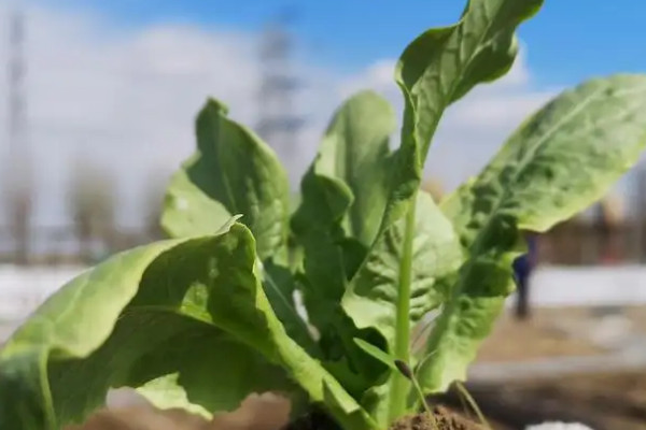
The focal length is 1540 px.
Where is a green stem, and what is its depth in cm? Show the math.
Pixel: (404, 319)
Endpoints: (393, 420), (415, 195)
Size in pixels = sqrt((415 - 393)^2 + (420 - 195)^2) = 226 px
Real size: about 7.6 cm
Distance from the camera = focal length * real size / size in pixels = 1540 * 7.6 / 226 = 51.8 cm
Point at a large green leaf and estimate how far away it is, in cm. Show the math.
Pixel: (343, 214)
Endpoints: (335, 371), (363, 91)
Size in pixels = sqrt((363 - 335)^2 + (371 - 91)^2) = 281 px
Real size: about 10.2 cm
Distance from the camera = focal length * real size / size in pixels = 1540 * 10.2 / 281 = 55.9 cm
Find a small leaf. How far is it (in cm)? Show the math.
Pixel: (376, 353)
Endpoints: (353, 339), (396, 367)
Size in pixels = sqrt((396 - 353)^2 + (367 - 339)^2) = 51 px
Real size: about 1.6 cm
Distance from the camera = focal length * real size / size in pixels = 1540 * 1.6 / 51 = 48.3 cm
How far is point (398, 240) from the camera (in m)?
0.508
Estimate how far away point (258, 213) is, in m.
0.555
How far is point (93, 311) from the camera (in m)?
0.363
